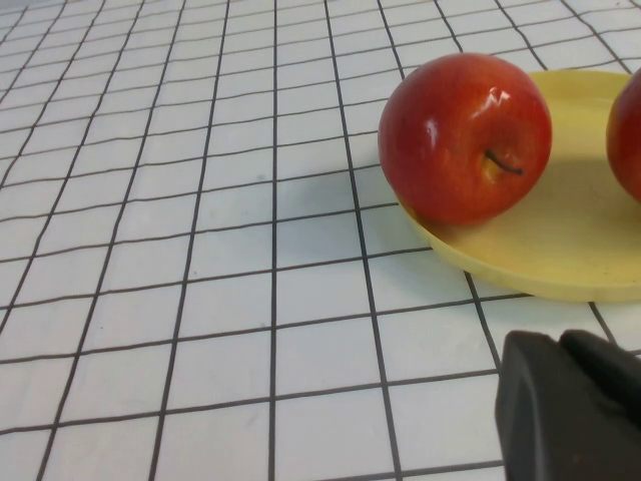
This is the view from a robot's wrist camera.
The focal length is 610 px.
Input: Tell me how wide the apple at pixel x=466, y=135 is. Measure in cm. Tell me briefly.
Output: It's about 7.9 cm across.
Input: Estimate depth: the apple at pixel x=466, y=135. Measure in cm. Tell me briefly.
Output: Looks like 26.7 cm.
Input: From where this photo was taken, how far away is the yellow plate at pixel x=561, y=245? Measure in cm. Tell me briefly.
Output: It's 30.0 cm away.
